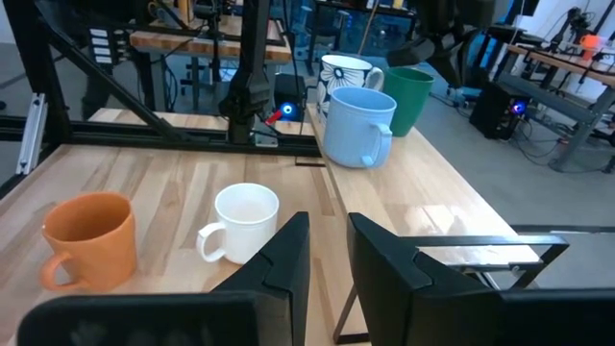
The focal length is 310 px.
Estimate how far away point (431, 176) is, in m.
0.440
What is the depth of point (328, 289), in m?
0.431
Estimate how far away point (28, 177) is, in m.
0.537
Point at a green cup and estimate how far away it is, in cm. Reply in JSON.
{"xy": [408, 83], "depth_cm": 48.9}
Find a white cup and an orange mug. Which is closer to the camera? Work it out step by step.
White cup: at (246, 203), depth ≈ 46.7 cm
Orange mug: at (88, 225), depth ≈ 38.6 cm
Depths: 38.6 < 46.7
Answer: orange mug
